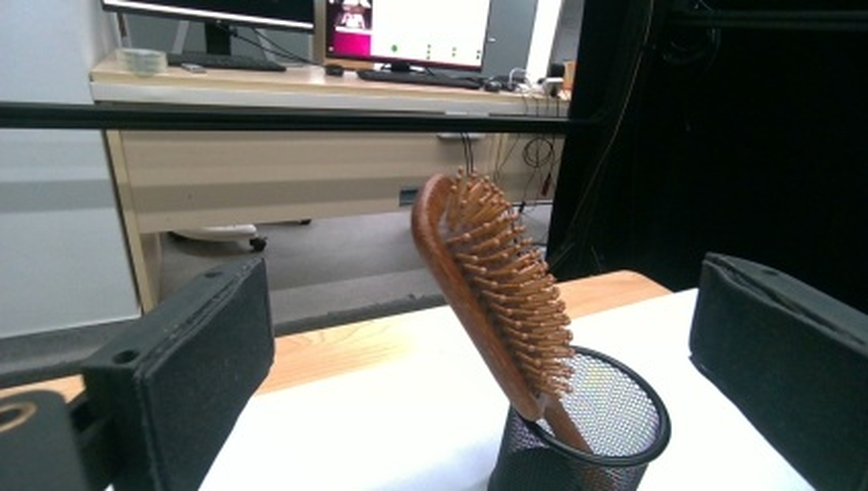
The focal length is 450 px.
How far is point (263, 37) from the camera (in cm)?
161.8
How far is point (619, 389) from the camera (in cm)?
27.5
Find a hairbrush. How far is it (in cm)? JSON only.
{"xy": [486, 264], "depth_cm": 19.1}
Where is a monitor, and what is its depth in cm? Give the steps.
Location: (402, 33)
Opposite edges: (326, 35), (486, 35)
Size in pixels = 486 - 326 = 160 px
Physical size ~ 60.3 cm
Depth = focal length * physical size / size in pixels = 450 * 60.3 / 160 = 169.6 cm
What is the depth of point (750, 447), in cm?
35.8
